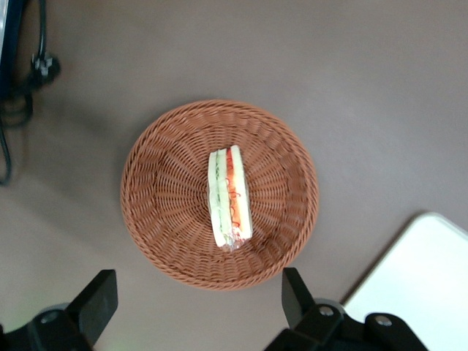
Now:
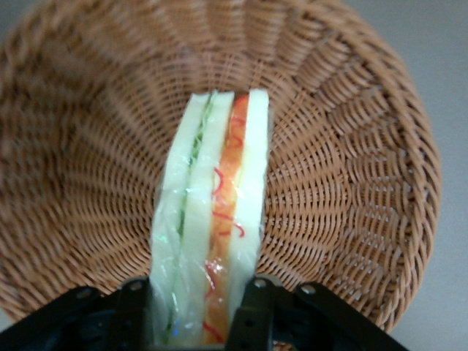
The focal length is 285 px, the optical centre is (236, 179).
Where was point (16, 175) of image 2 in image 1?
[139, 198]
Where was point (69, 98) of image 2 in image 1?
[154, 161]
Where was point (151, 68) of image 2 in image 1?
[184, 141]
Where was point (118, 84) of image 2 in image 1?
[172, 150]
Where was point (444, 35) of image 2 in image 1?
[308, 95]
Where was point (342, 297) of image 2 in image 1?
[291, 221]
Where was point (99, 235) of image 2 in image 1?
[175, 219]
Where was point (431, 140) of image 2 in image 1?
[301, 146]
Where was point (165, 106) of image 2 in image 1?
[193, 154]
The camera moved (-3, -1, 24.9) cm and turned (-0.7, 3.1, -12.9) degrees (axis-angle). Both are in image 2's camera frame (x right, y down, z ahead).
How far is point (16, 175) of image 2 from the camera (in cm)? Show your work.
Same point in image 1: (139, 198)
Lens distortion: small
With the camera's turn undone = (139, 198) rotated by (0.7, -3.1, 12.9) degrees = (120, 171)
Parallax in x = 120 - 16 = 104 px
Pixels from centre = 120 - 236 = -116 px
Depth = (focal length × move right - pixels from centre × move ahead) / parallax = (285 × (-3) - (-116) × 24.9) / 104 = (-855 - (-2888.4)) / 104 = 2033.4 / 104 = 19.6 cm
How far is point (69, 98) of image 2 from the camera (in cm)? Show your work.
Same point in image 1: (154, 161)
Lens distortion: small
With the camera's turn undone = (154, 161) rotated by (0.7, -3.1, 12.9) degrees = (144, 137)
Parallax in x = 144 - 69 = 75 px
Pixels from centre = 144 - 236 = -92 px
Depth = (focal length × move right - pixels from centre × move ahead) / parallax = (285 × (-3) - (-92) × 24.9) / 75 = (-855 - (-2290.8)) / 75 = 1435.8 / 75 = 19.1 cm
